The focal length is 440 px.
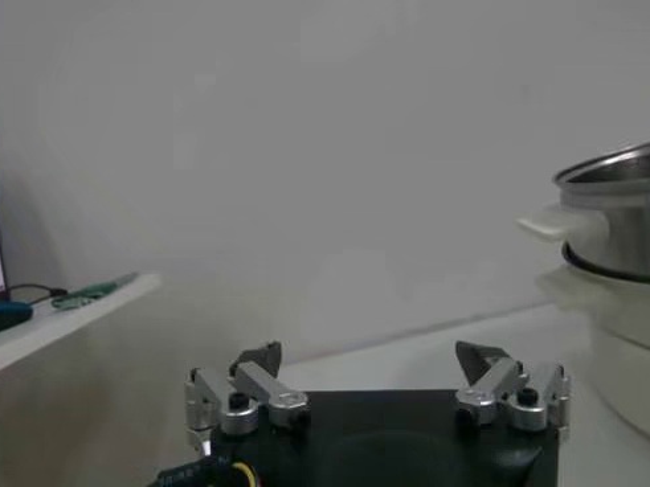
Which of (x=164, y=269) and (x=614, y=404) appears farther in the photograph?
(x=164, y=269)

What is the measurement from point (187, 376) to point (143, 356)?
82 millimetres

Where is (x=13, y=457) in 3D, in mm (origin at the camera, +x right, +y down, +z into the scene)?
(-570, 392, 817)

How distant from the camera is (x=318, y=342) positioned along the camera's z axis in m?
0.719

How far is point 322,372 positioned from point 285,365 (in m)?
0.111

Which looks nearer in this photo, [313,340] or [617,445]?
[617,445]

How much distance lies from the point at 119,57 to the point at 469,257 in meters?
0.614

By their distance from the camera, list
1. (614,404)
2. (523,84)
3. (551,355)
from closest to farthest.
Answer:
(614,404), (551,355), (523,84)

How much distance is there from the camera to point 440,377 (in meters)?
0.538

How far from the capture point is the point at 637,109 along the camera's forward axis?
1.964 ft

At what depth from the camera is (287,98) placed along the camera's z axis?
653mm

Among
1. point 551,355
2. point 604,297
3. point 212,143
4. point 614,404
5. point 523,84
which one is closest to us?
point 604,297

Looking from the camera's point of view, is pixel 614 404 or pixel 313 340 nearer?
pixel 614 404

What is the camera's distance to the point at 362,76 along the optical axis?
0.634 m

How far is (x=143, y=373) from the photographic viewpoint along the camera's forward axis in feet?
2.503

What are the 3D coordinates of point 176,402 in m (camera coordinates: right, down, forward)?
(-0.257, 0.277, 0.766)

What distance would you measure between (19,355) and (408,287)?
49.9 centimetres

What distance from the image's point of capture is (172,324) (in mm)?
742

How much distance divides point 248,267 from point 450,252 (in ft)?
1.059

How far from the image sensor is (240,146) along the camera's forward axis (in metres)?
0.674

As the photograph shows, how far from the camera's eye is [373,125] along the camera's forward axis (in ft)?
2.115

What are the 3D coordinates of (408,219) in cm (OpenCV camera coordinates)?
(12.9, -3.8, 66.5)

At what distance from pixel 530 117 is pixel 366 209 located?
275mm
